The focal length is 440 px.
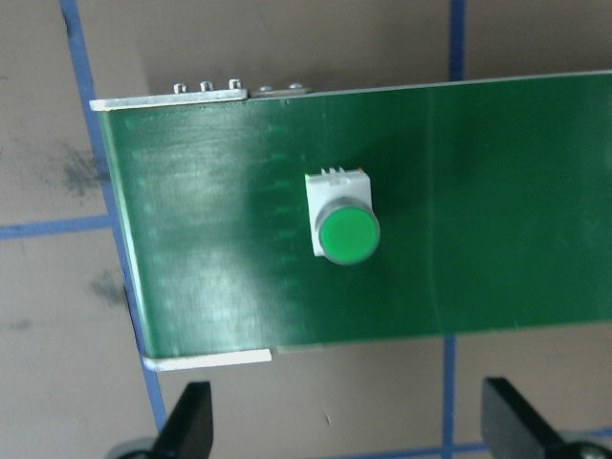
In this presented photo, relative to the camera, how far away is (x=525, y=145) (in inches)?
9.64

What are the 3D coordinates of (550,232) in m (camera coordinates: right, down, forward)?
(0.141, 0.004, 0.260)

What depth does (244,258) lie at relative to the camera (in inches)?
10.08

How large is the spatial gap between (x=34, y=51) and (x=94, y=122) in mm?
55

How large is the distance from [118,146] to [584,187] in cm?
26.0

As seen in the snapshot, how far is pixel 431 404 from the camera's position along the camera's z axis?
37.5 centimetres

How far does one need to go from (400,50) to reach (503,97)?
83 millimetres

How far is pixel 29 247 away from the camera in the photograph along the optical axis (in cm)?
32.0

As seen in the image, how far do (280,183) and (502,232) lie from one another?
0.133 meters

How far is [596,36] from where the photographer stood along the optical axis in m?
0.291

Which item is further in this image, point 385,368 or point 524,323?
point 385,368

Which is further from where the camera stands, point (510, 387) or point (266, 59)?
point (266, 59)

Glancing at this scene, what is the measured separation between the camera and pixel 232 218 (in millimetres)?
249

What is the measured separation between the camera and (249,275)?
0.259 m

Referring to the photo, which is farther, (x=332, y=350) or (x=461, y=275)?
(x=332, y=350)

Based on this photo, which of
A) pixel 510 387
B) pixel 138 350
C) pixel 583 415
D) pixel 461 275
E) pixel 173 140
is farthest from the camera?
pixel 583 415

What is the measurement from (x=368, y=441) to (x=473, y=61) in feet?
1.035

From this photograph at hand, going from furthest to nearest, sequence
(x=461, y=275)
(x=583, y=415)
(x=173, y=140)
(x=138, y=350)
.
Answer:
(x=583, y=415), (x=138, y=350), (x=461, y=275), (x=173, y=140)

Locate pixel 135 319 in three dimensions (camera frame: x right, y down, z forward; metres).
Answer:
(-0.136, 0.072, 0.340)

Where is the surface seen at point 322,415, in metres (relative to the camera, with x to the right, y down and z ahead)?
(0.010, 0.160, 0.374)

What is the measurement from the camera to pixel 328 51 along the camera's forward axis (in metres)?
0.288

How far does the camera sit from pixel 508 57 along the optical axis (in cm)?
29.3

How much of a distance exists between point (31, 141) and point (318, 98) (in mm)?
205
